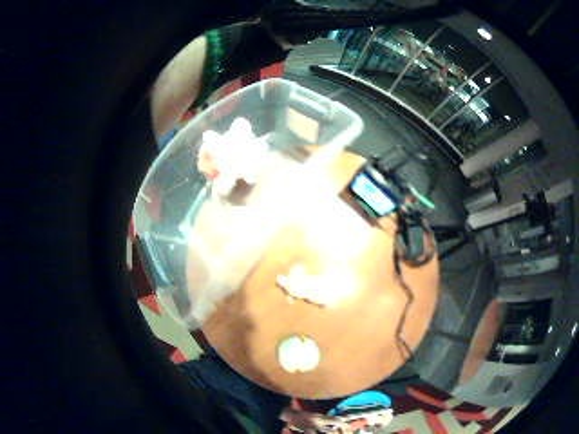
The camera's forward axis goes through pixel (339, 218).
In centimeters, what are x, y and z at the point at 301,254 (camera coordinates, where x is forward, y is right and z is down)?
(31.8, -8.5, 7.8)

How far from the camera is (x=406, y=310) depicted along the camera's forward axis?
1.099 feet

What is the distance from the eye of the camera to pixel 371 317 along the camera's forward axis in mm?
310

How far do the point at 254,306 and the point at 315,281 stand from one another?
0.503ft

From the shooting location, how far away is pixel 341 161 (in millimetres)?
421

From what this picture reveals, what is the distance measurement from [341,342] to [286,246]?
265 millimetres

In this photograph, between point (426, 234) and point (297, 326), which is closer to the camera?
point (297, 326)

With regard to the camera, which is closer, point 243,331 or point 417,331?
point 243,331

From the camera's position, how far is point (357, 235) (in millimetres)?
366

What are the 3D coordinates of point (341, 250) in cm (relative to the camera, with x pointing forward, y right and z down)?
(34.4, 0.4, 7.4)

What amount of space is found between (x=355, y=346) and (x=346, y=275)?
192mm

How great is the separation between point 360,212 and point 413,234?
15.9cm

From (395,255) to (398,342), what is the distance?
10.34 inches

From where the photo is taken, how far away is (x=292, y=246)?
1.040 feet

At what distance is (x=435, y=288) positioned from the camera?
38.0 cm

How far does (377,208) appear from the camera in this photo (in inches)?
13.94

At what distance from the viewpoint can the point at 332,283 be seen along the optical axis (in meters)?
0.315

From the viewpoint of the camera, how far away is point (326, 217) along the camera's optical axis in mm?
359

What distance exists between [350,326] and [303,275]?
0.169 meters

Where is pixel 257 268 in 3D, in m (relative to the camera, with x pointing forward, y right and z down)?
(0.279, -0.177, 0.108)
